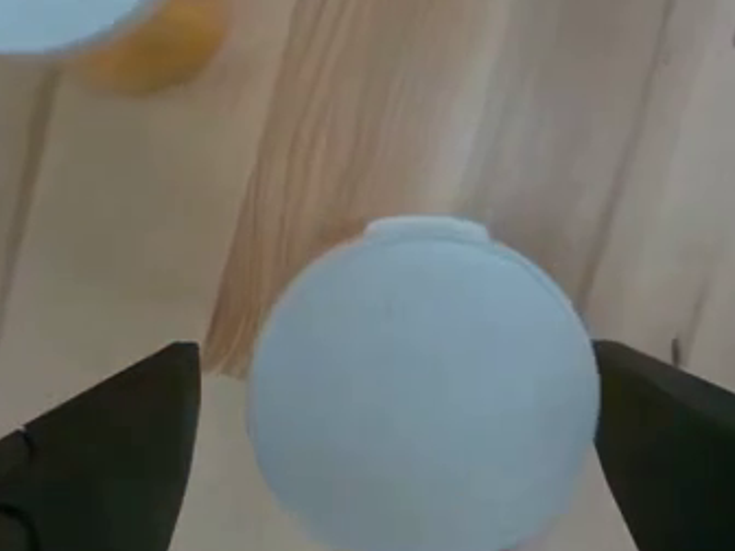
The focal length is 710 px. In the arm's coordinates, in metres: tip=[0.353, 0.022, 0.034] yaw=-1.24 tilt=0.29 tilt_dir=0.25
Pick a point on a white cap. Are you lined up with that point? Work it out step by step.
White cap: at (427, 388)
Spot straight below the gripper: (395, 367)
Offset right in the image ≈ 0.001 m
Offset up in the image ≈ 0.002 m
Image right, in the arm's axes = (cos(yaw), sin(yaw)) = (cos(-1.24), sin(-1.24)) = (0.325, -0.946)
Image up, in the arm's axes = (-sin(yaw), cos(yaw)) = (0.946, 0.325)
Move = offset right × image right + offset up × image up = 0.001 × (0.325, -0.946) + 0.002 × (0.946, 0.325) = (0.002, 0.000) m
Target = tip + move = (0.353, 0.022) + (0.002, 0.000) = (0.355, 0.022) m
Distance to move = √(0.002² + 0.000²) = 0.002 m
Lined up (within 0.02 m)? 0.002 < 0.02, so yes
